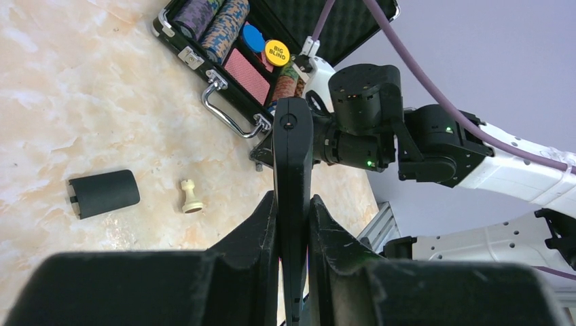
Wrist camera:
Input: Along the viewing direction, how far away is the black back cover @ 103,193? Answer in metres.
Output: That's 0.284 meters.
Input: Find the true width of the black back cover @ 103,193. Answer in metres.
Output: The black back cover @ 103,193: about 0.038 meters.
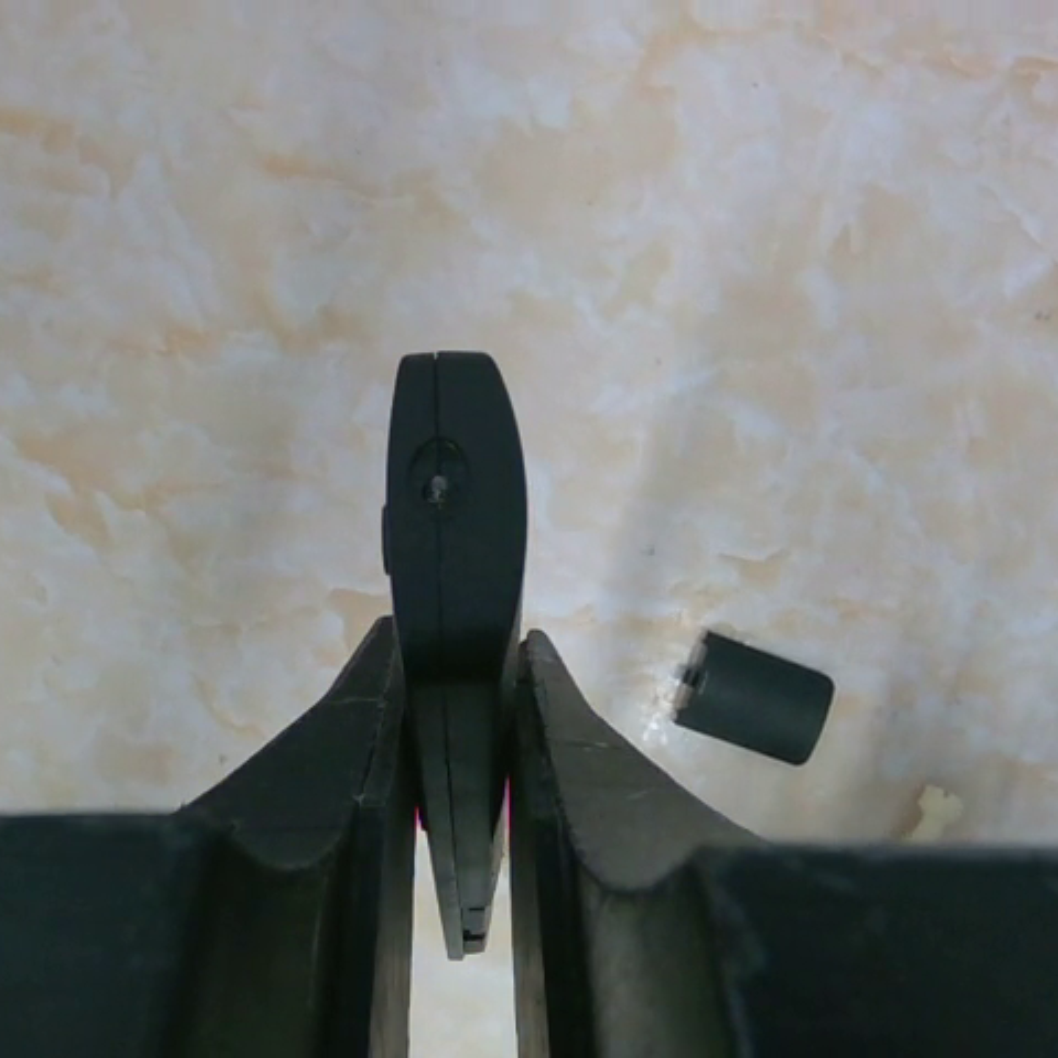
Input: Along the viewing direction, how far away is the small black back cover @ 754,699? Answer in metres.
Output: That's 0.368 meters.
Input: Find the true width of the small black back cover @ 754,699. Answer in metres.
Output: The small black back cover @ 754,699: about 0.038 meters.
